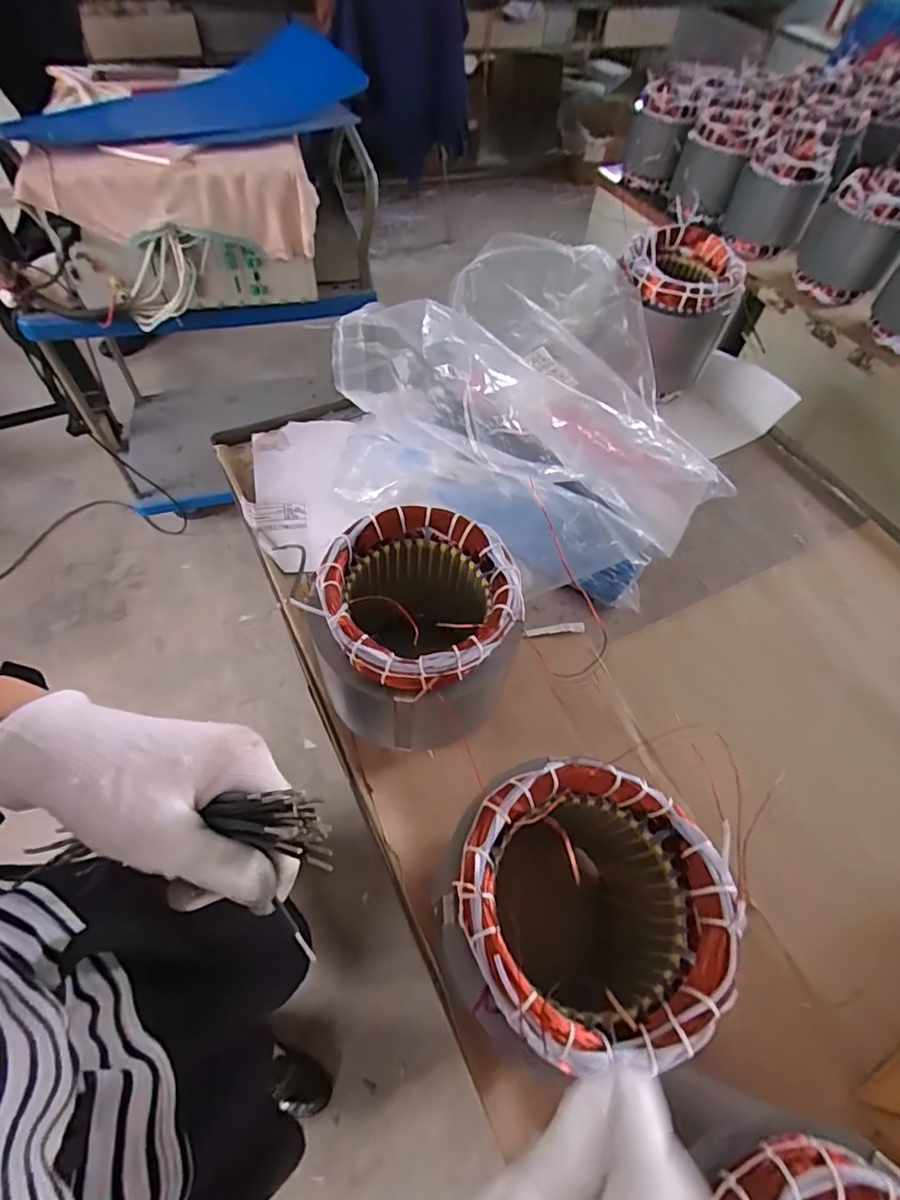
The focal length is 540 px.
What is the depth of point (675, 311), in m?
0.62
